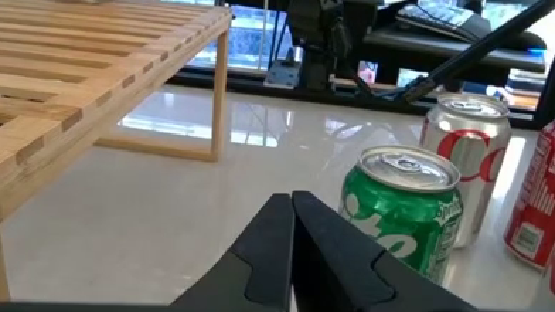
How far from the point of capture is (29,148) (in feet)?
0.446

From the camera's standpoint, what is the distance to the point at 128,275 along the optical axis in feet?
1.091

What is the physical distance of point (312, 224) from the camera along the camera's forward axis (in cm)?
8.6

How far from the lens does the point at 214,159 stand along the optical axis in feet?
1.729

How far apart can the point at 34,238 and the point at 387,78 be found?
91.1 centimetres

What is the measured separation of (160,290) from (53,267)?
0.277 feet

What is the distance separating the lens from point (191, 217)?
414 millimetres

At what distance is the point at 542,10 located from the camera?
0.704 m

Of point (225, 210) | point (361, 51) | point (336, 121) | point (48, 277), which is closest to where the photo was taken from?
point (48, 277)

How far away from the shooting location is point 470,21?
125.5 centimetres

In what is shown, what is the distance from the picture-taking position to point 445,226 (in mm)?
250

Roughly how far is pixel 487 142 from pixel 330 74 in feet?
1.430

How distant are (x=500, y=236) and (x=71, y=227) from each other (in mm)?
392

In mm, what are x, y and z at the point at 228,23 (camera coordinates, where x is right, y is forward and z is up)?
(-49, 446, 131)

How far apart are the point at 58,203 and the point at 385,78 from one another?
2.834 ft

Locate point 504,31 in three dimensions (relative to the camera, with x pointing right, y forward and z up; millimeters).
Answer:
(350, 736, 193)

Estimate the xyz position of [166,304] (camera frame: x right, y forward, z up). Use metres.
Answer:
(-0.078, 0.317, -0.103)

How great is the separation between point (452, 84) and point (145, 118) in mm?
549

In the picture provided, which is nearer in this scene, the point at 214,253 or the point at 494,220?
the point at 214,253

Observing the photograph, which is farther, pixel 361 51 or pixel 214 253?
pixel 361 51

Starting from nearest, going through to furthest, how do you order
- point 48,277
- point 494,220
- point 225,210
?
point 48,277 < point 225,210 < point 494,220

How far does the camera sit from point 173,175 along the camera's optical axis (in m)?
0.485
